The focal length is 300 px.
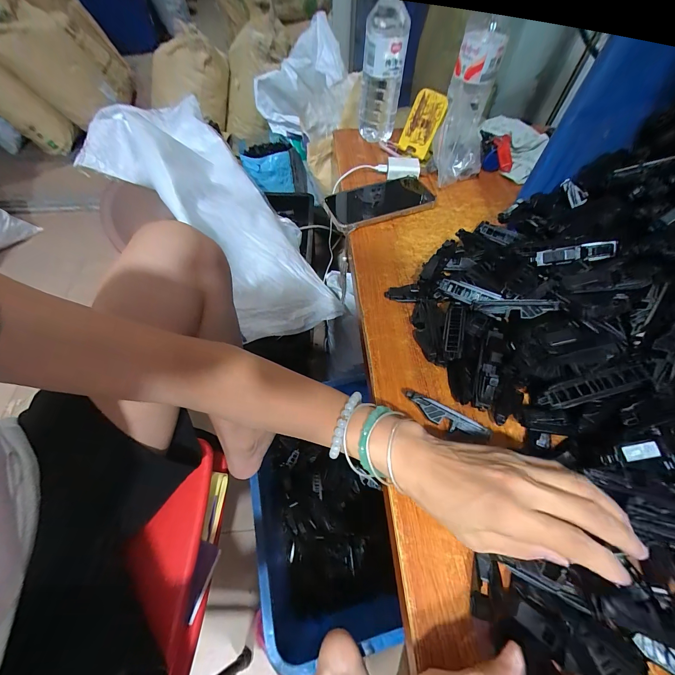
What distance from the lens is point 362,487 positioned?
68.8cm

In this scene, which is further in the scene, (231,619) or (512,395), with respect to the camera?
(231,619)

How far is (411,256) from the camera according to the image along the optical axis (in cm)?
41.2

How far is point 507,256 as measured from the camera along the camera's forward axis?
13.83 inches

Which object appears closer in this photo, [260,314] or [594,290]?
[594,290]

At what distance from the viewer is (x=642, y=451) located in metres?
0.21

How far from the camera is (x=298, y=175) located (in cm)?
106.0

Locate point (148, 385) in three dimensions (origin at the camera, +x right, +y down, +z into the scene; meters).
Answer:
(-0.141, 0.036, 0.221)

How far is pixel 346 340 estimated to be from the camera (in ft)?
2.81

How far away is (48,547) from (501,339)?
542 millimetres

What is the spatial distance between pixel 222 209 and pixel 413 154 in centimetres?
44.9

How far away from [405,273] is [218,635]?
0.83m

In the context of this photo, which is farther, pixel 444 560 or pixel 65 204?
pixel 65 204

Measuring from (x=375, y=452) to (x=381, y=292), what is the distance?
20.3 centimetres

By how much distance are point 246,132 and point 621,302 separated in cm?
140.0

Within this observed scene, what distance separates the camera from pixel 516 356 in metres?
0.27

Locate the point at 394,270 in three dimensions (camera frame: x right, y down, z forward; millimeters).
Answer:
(76, -90, 398)

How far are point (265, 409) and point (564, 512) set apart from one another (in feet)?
0.71

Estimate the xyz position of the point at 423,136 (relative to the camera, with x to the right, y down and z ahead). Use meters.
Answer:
(0.148, -0.348, 0.514)

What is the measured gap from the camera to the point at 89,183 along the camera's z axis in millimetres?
1371

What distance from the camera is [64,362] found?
7.71 inches

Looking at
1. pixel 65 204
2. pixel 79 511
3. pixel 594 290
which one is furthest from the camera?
pixel 65 204

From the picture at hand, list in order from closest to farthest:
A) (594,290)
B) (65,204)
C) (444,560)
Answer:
(444,560) → (594,290) → (65,204)
